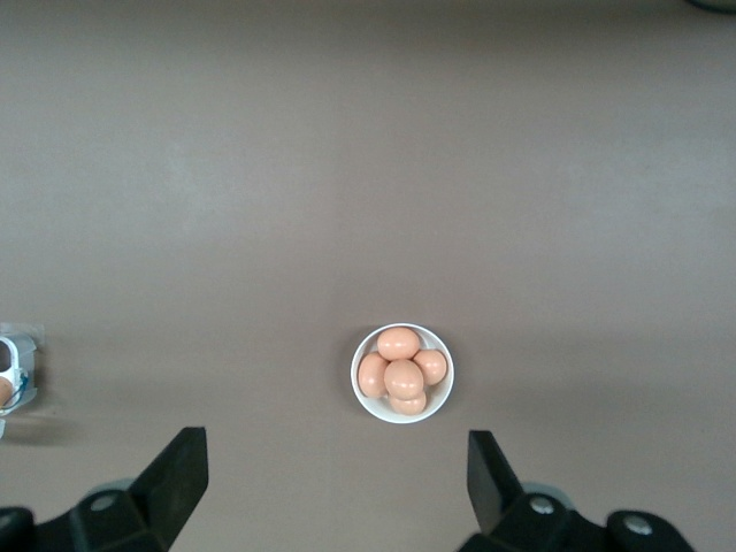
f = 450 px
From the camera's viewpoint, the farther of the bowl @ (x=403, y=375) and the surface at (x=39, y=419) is the surface at (x=39, y=419).
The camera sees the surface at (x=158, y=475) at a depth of 118 mm.
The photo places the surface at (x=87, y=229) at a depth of 557 mm.
